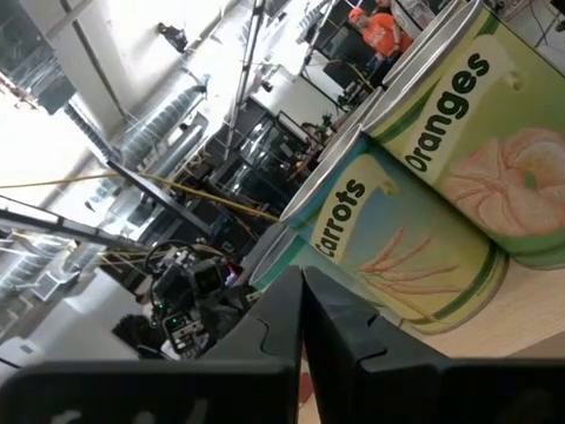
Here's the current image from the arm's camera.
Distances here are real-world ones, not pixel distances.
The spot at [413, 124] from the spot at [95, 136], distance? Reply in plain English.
I get 4.57 m.
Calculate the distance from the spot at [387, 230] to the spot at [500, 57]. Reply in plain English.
They're about 0.09 m apart.
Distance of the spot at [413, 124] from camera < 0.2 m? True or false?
true
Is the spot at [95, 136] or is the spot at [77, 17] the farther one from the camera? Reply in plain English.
Probably the spot at [95, 136].
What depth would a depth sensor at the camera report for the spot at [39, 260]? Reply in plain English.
4.16 m or so.
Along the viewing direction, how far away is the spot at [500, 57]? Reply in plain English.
The spot at [500, 57] sits about 0.15 m away.
